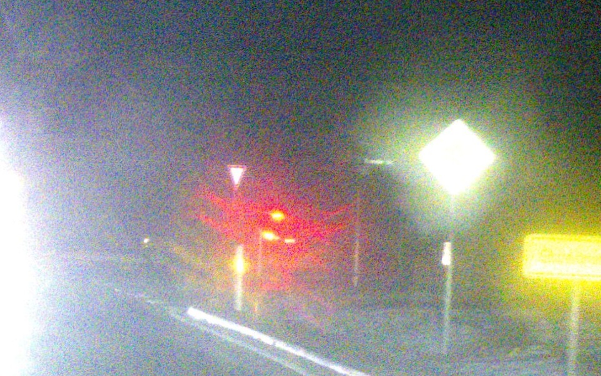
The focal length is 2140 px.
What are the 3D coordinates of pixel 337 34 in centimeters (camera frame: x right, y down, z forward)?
(40, -167, 2346)

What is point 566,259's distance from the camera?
17.6 metres

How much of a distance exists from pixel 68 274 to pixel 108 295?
5.27 ft

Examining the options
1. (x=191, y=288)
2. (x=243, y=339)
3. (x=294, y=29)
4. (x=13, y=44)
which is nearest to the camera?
(x=294, y=29)

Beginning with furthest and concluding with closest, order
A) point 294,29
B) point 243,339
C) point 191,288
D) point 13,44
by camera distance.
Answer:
point 13,44
point 191,288
point 243,339
point 294,29

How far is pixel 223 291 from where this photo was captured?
1305 inches

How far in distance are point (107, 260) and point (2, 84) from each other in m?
7.36

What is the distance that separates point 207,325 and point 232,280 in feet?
7.09

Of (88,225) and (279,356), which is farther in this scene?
(88,225)

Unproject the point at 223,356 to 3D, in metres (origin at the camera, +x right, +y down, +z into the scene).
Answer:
(-0.87, 1.88, 23.99)

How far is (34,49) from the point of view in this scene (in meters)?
76.8

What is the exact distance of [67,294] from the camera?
7693 cm

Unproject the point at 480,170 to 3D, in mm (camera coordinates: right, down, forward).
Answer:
(1958, -186, 23408)

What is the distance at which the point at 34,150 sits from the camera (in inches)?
3032

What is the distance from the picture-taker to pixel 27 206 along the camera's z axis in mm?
76947

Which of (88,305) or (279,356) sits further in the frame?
(88,305)

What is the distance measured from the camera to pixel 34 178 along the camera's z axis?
7696 cm

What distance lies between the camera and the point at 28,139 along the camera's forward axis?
3027 inches

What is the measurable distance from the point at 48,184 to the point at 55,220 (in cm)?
133

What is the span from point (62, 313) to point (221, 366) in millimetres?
54388

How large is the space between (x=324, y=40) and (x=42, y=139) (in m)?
54.3

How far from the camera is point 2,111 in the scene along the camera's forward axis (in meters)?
76.8

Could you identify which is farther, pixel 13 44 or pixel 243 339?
pixel 13 44
